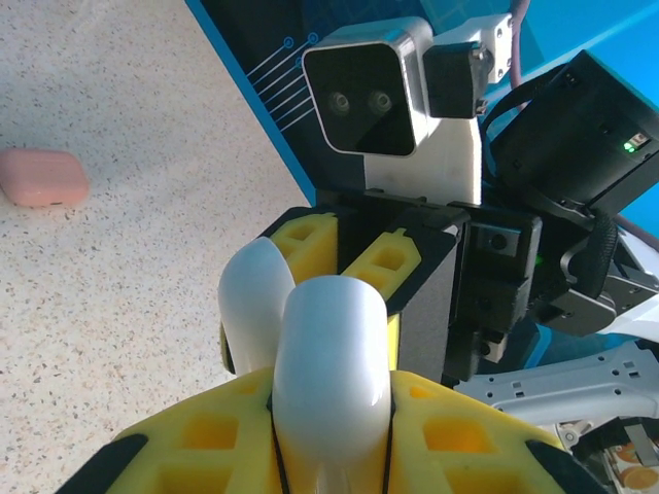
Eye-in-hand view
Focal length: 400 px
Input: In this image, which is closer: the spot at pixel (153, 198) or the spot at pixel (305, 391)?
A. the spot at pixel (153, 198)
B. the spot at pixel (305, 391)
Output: B. the spot at pixel (305, 391)
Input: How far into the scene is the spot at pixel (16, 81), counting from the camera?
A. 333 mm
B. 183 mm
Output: A. 333 mm
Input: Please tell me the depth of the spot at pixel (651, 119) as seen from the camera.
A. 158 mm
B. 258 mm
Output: A. 158 mm
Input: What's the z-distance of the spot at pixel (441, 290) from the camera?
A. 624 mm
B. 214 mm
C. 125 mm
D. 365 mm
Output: C. 125 mm
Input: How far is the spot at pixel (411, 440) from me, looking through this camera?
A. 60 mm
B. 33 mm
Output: A. 60 mm
